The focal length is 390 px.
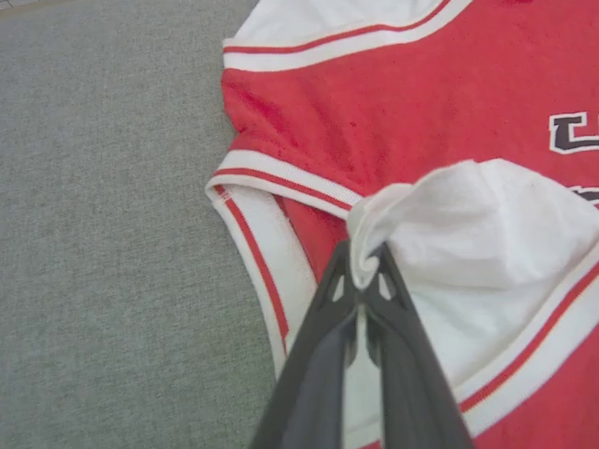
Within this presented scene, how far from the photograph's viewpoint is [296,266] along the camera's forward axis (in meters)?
0.155

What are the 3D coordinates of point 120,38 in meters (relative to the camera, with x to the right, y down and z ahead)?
(-0.103, -0.108, 0.231)

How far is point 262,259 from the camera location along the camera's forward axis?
0.158 m

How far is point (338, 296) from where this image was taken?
8.6 cm

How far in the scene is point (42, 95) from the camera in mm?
218

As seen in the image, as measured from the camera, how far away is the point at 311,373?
6.6cm

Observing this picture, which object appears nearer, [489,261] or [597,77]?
[489,261]

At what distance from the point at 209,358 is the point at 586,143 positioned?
0.186m

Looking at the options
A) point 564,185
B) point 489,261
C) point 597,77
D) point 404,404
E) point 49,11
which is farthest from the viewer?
point 49,11

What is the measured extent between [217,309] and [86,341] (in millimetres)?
53

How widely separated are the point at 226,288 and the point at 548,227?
126 millimetres

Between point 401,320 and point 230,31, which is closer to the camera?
point 401,320

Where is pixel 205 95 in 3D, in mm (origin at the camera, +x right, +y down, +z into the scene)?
(-47, -65, 200)

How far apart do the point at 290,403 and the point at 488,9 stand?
8.81 inches

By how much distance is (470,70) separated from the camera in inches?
7.25

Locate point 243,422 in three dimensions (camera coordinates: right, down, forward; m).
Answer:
(-0.020, 0.071, 0.139)

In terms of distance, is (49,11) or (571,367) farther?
(49,11)

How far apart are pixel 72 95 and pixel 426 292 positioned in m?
0.205

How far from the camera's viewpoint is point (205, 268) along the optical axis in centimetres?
16.2

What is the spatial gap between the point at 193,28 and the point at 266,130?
9.6 centimetres

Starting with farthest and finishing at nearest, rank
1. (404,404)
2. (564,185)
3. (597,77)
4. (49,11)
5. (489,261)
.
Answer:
(49,11) → (597,77) → (564,185) → (489,261) → (404,404)

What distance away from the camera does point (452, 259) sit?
0.378 feet

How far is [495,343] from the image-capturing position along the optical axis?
0.130m
